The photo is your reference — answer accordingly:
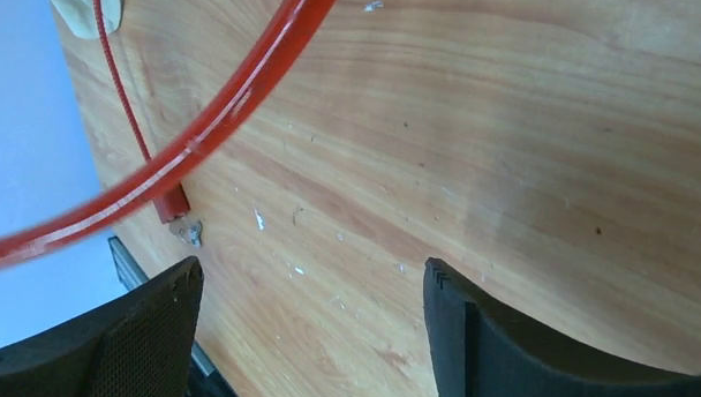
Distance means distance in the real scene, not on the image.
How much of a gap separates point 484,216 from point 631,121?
0.175 ft

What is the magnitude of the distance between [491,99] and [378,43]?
0.049 metres

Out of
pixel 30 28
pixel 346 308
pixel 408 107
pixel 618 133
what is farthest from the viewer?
pixel 30 28

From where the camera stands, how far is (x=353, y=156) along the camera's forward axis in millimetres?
201

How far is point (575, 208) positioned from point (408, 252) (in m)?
0.073

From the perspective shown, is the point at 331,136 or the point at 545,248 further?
the point at 331,136

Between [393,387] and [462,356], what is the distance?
0.142 m

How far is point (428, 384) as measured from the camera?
210 millimetres

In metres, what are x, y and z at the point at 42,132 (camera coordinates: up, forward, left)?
(0.089, 0.652, 0.416)

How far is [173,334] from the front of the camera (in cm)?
11.5

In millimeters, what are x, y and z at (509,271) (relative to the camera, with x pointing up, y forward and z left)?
(-23, 156, -50)

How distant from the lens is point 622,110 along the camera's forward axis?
116 millimetres

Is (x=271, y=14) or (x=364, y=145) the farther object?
(x=271, y=14)

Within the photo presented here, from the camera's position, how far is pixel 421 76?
0.525 feet

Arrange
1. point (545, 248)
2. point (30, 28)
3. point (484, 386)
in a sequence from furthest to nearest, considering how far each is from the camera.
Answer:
point (30, 28) → point (545, 248) → point (484, 386)

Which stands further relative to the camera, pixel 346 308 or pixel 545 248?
pixel 346 308

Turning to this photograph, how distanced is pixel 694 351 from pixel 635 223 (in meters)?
0.033

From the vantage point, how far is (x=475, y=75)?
0.472 ft

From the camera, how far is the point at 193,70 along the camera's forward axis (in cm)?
30.3

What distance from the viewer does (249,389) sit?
420 millimetres

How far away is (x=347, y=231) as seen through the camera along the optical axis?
22.2 cm

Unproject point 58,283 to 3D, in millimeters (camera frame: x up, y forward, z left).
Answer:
(-131, 748, 453)

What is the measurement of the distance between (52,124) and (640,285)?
724 mm
